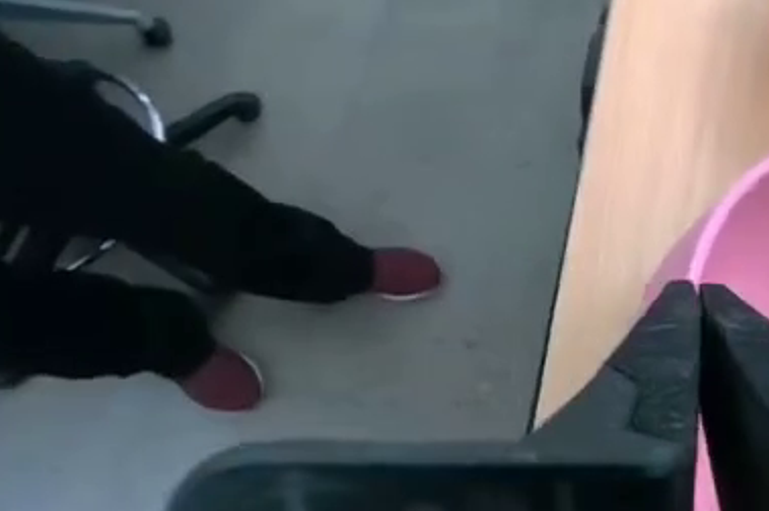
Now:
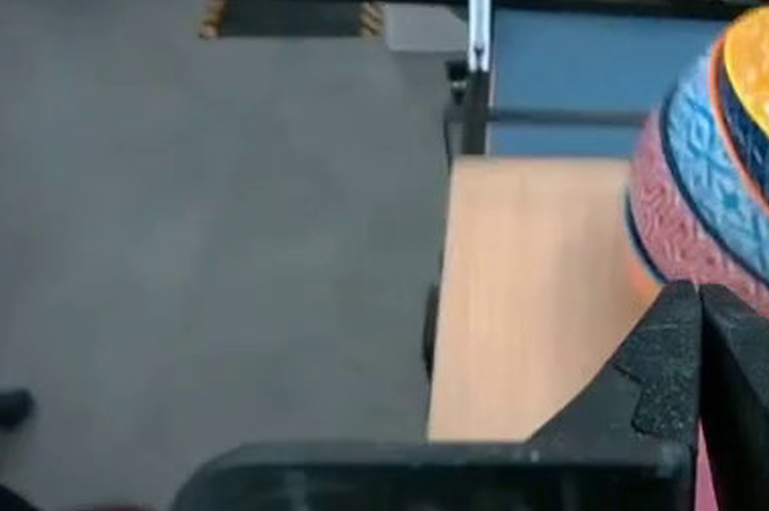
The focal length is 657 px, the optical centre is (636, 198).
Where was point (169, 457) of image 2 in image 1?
[362, 160]
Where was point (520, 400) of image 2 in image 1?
[665, 127]
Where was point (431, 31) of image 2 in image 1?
out of view
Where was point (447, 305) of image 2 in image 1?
[612, 39]
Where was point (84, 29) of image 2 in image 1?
out of view
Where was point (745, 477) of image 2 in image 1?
on the gripper
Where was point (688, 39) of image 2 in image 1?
out of view
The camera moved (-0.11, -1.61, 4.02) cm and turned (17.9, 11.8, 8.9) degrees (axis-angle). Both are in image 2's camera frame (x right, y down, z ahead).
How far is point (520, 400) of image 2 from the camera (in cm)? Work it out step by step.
In image 1: (665, 127)
Lens distortion: small
Corrected for the turn = (665, 127) rotated by (-17.9, -11.8, -8.9) degrees = (532, 342)
Shift in y = 342 - 400 = -58 px
Pixels from centre = 342 - 198 = 144 px
Depth = (focal length * move down - pixels from centre * move ahead) / shift = (657 * (-1.61) - 144 * 4.02) / (-58) = (-1057.77 - 578.88) / (-58) = -1636.65 / (-58) = 28.2 cm
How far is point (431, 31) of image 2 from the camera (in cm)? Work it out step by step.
In image 1: out of view, so can't triangulate
Depth: about 183.5 cm
